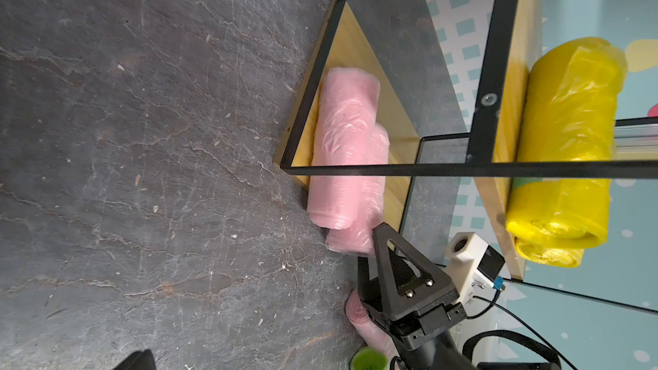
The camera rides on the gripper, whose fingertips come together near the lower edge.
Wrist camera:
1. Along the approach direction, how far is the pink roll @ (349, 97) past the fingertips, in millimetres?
Estimated 209 mm.
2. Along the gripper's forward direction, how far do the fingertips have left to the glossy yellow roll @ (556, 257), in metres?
That'd be 0.121 m.
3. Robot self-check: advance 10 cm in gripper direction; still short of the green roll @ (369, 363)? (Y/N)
Y
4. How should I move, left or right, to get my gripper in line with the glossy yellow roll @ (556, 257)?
Should be right.
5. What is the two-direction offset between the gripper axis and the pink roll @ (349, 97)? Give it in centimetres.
To line the gripper up with the pink roll @ (349, 97) in its own frame, it should move 5.4 cm right and 5.5 cm up.
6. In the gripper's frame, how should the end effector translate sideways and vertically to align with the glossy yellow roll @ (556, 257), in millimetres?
Shift 210 mm right and 46 mm down.
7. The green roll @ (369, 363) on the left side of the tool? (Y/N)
N
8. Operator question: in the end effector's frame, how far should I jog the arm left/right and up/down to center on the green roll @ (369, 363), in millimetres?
The gripper should go 115 mm right and 284 mm down.
